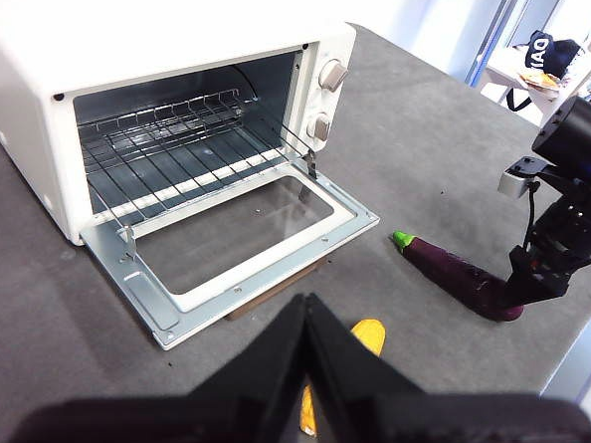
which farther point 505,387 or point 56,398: point 505,387
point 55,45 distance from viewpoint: 38 centimetres
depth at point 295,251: 48 centimetres
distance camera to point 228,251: 53 centimetres
